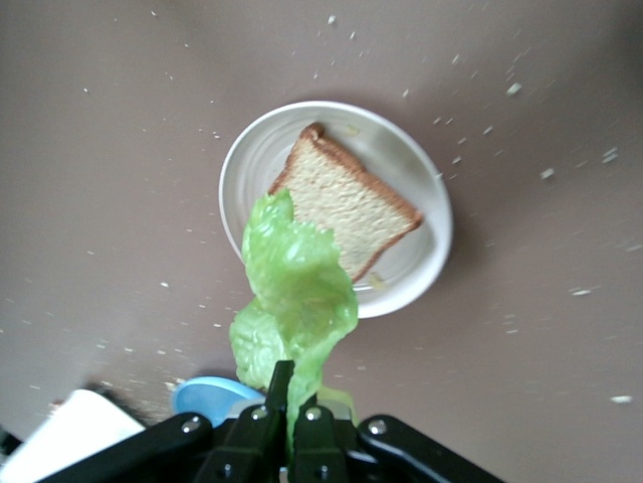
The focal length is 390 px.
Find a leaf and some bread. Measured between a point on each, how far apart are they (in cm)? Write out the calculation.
Leaf: at (290, 301), depth: about 14.5 cm
Bread: at (347, 205), depth: about 30.9 cm
Gap across the image: about 6.0 cm
Depth gap = 30.9 - 14.5 = 16.4 cm
Distance = sqrt(gap across the image^2 + depth gap^2) = sqrt(6.0^2 + 16.4^2) = 17.5 cm
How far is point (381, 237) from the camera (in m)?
0.315
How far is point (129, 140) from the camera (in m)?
0.376
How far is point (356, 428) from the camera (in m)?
0.115
